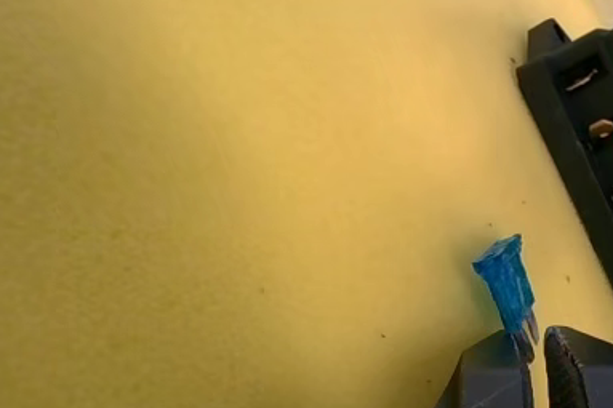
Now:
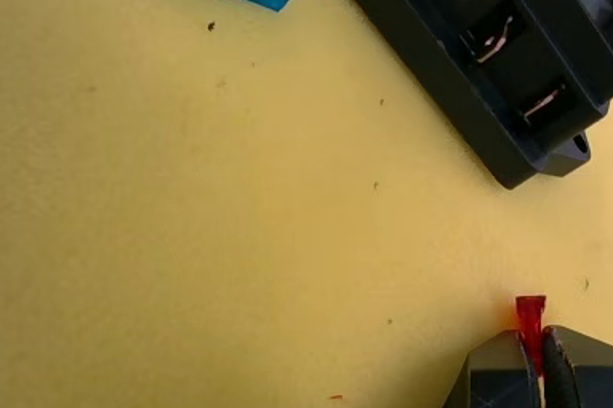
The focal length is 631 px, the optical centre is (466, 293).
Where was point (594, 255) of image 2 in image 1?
out of view
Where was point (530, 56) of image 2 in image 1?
out of view
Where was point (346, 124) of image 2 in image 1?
hidden
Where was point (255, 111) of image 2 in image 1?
hidden
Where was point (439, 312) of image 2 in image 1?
out of view
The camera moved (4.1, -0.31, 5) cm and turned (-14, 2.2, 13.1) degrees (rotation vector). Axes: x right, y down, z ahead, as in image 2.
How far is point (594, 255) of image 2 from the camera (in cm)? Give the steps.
In image 1: out of view, so can't triangulate
Depth ≈ 14.3 cm
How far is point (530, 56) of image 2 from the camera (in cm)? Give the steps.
In image 1: out of view, so can't triangulate
Depth ≈ 10.9 cm
